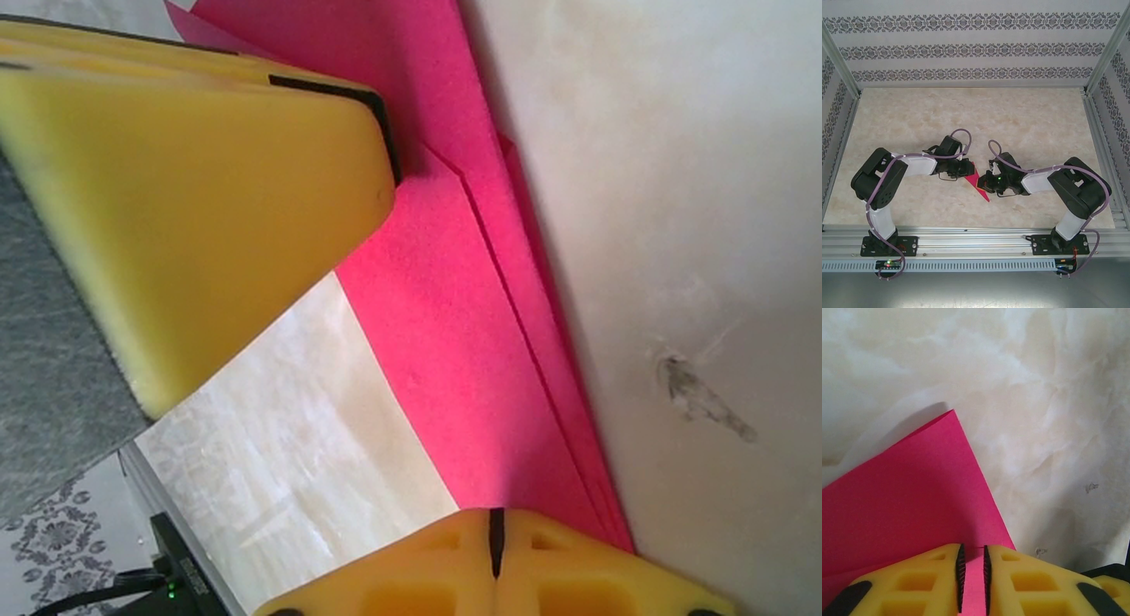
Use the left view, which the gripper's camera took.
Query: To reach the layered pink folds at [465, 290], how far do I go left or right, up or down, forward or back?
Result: 0.5 centimetres left / 3.8 centimetres up / 1.0 centimetres forward
